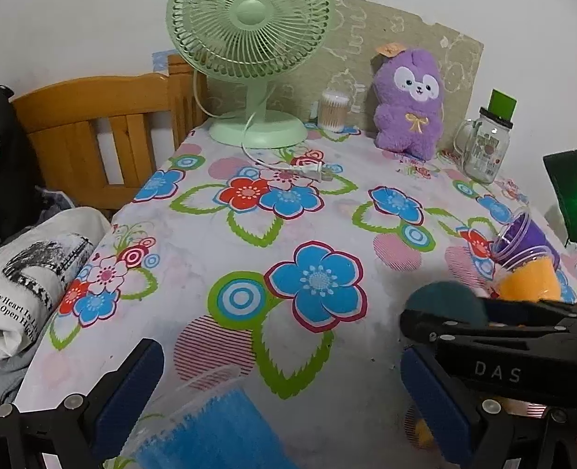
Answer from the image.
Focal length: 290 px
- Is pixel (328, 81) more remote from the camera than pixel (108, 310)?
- yep
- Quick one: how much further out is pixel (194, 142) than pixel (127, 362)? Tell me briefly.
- I'd say 0.359 metres.
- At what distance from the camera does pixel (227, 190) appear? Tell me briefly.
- I'd estimate 0.332 metres.
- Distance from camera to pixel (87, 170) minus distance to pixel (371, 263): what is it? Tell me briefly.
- Pixel (87, 170) is 0.349 metres farther back.
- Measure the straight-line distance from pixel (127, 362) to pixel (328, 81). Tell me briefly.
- 0.576 metres or so.
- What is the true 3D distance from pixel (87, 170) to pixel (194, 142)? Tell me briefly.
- Straight line: 0.410 metres.
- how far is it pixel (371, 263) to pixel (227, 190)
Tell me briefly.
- Just about 0.185 metres.
